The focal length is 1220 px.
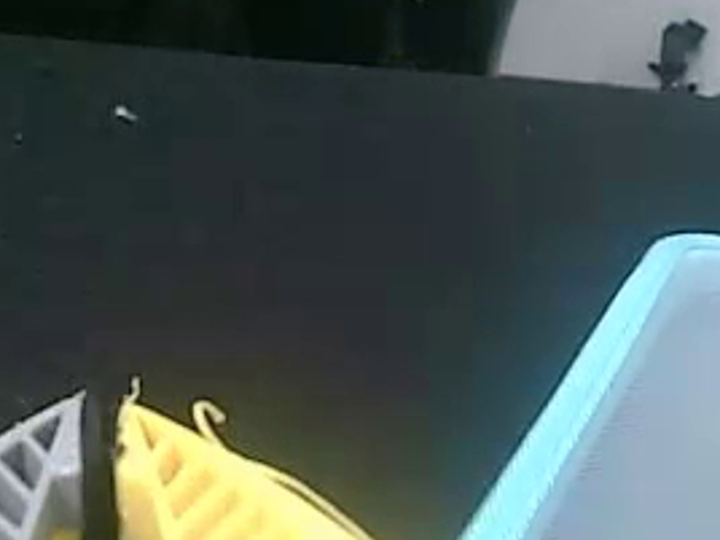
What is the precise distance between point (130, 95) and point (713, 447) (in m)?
0.246

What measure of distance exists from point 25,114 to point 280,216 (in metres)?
0.109

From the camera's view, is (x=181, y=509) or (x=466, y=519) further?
(x=466, y=519)

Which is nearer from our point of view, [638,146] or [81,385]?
[81,385]

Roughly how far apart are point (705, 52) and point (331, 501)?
1606 mm

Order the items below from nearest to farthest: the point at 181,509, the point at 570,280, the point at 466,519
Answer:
the point at 181,509, the point at 466,519, the point at 570,280

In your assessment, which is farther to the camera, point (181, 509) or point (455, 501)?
point (455, 501)

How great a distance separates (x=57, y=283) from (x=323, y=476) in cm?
10.6

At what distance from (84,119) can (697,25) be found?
4.835 ft

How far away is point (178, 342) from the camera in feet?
1.131

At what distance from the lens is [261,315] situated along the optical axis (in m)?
0.359

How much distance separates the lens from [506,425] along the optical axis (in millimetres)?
336

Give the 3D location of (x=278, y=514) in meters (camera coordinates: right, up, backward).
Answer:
(-0.007, -0.022, -0.111)

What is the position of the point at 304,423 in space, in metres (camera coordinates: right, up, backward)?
(-0.015, -0.041, -0.326)

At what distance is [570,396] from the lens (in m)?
0.347

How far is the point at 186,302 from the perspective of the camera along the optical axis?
14.18 inches

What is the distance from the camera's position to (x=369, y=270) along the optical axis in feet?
1.264

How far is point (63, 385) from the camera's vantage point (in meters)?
0.324

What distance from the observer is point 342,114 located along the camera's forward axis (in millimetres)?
469

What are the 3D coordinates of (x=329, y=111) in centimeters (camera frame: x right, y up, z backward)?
(-1.2, 6.1, -47.0)

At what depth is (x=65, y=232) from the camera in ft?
1.248

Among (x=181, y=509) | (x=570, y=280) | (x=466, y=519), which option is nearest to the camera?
(x=181, y=509)

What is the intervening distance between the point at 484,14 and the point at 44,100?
4.491ft
